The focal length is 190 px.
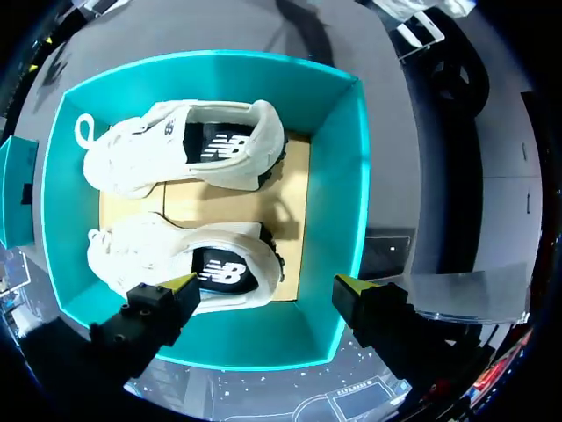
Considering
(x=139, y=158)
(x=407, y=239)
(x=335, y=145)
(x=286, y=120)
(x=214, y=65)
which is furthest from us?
(x=407, y=239)

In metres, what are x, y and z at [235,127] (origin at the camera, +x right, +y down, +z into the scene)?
(-0.047, -0.100, 0.206)

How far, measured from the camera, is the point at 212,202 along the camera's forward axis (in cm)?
25.3

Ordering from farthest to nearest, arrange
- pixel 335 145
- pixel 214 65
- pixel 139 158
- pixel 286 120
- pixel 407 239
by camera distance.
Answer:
pixel 407 239 > pixel 286 120 > pixel 335 145 > pixel 139 158 > pixel 214 65

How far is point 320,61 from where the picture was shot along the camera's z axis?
0.896 ft

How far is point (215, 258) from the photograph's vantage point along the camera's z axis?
0.22 meters

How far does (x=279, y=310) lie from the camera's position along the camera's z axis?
0.822ft

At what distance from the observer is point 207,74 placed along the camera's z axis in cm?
13.8

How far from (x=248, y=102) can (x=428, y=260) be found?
0.52 metres

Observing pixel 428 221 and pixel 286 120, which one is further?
pixel 428 221

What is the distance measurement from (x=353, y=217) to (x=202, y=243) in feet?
0.46

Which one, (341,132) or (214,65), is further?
(341,132)

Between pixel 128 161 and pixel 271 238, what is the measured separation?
0.22 metres

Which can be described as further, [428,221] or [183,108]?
[428,221]

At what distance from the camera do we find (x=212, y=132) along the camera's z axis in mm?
202

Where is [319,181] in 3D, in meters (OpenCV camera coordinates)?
(0.057, -0.037, 0.233)

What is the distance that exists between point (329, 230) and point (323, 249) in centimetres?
2.6

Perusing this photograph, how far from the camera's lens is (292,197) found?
0.888 feet

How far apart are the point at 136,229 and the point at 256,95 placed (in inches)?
10.02

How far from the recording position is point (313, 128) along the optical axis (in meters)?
0.24

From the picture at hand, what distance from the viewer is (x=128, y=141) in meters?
0.15

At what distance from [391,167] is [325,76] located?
252mm

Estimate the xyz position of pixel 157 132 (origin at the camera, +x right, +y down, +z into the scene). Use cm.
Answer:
(-11.0, -7.3, 13.8)
